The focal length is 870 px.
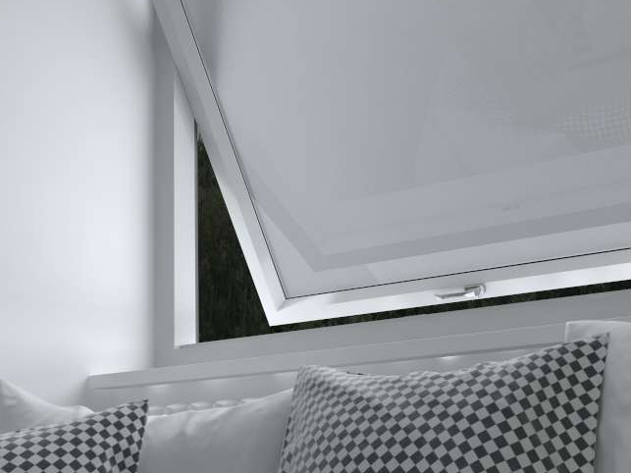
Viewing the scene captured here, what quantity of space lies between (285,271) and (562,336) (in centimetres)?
115

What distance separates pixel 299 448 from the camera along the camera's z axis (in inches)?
48.2

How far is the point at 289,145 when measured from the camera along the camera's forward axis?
230 cm

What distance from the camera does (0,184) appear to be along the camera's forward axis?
1.91m

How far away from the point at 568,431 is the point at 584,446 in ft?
0.09

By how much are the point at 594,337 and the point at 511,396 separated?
0.52 ft

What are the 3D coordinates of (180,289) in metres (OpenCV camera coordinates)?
(-0.34, 0.14, 2.23)

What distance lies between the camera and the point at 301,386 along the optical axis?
1371 millimetres

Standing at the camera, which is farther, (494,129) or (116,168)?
(116,168)

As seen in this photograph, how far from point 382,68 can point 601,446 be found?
126 cm

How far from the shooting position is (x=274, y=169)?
236 cm

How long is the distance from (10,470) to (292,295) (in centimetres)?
130

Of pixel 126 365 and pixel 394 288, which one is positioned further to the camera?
pixel 394 288

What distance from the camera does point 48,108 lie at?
6.75 feet

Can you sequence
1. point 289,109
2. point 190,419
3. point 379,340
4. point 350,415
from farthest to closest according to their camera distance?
point 289,109 → point 379,340 → point 190,419 → point 350,415

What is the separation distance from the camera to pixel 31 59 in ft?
6.69

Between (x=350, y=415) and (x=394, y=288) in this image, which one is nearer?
(x=350, y=415)

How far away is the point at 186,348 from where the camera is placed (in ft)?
7.07

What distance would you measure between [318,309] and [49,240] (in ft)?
2.47

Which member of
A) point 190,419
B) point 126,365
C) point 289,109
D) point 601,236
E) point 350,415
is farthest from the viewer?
point 289,109

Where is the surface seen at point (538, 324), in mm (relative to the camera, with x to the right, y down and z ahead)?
(433, 171, 1663)

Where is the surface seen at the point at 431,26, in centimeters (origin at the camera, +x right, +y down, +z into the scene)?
(27, -49, 201)

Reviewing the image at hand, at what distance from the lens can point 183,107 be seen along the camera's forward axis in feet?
7.71
